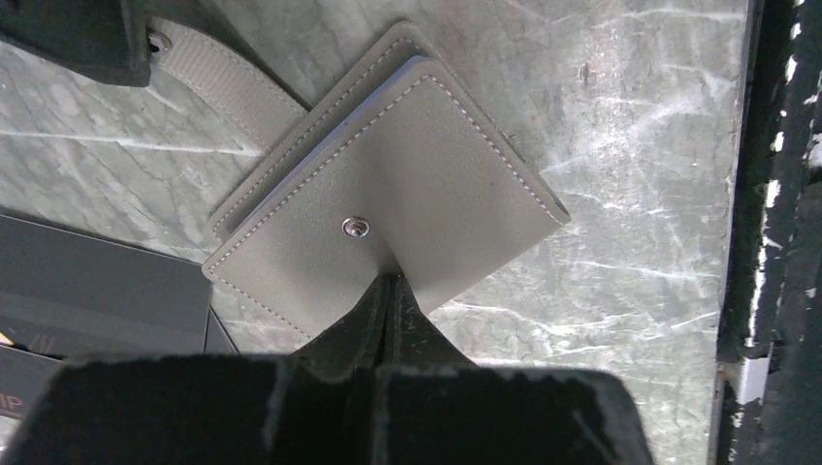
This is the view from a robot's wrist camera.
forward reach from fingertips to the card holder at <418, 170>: 0.4 in.
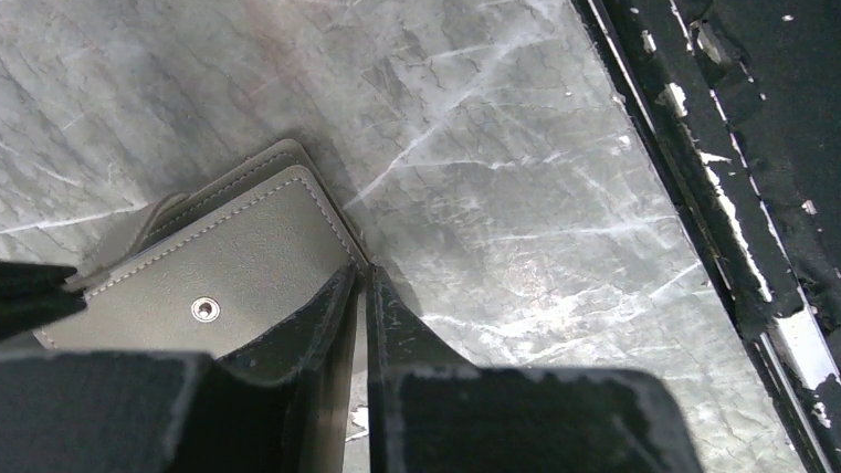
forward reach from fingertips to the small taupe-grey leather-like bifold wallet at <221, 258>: 0.4 in.
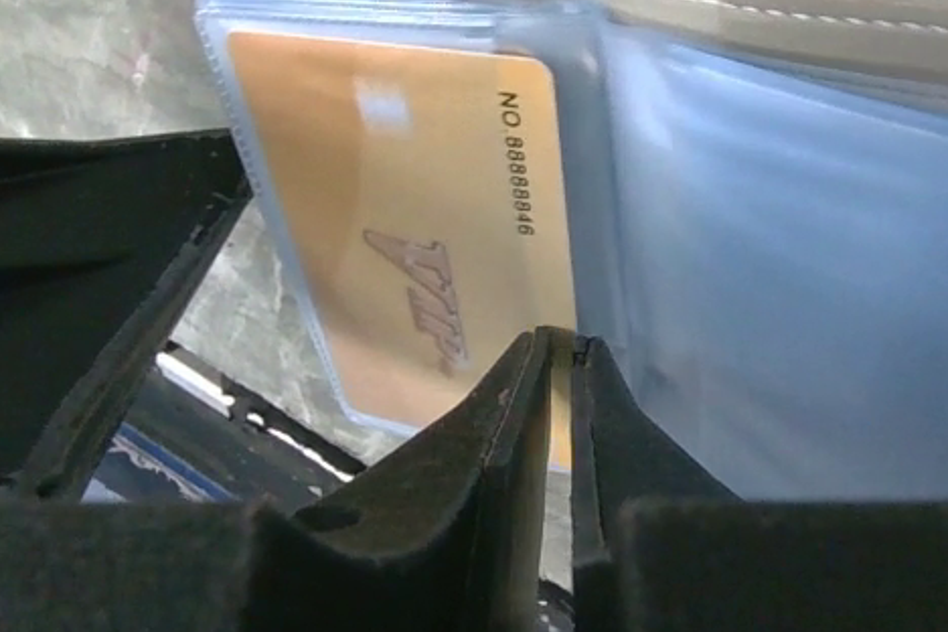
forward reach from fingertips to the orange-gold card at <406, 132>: 0.7 in.
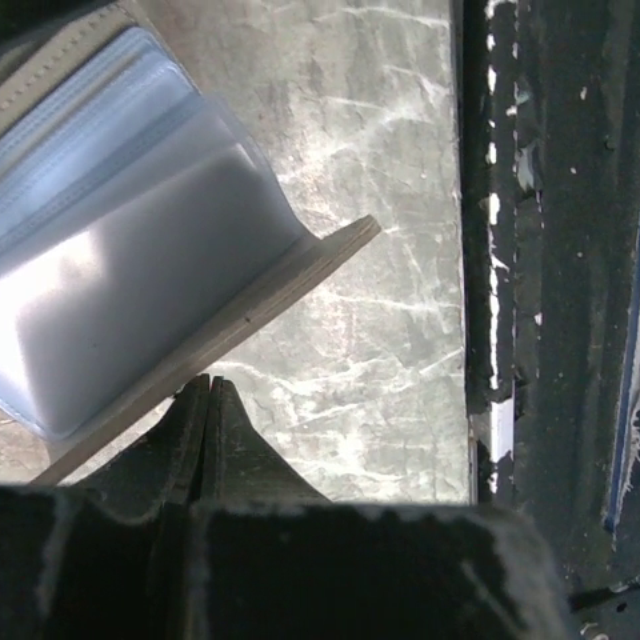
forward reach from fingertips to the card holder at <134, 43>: 2.5 in.
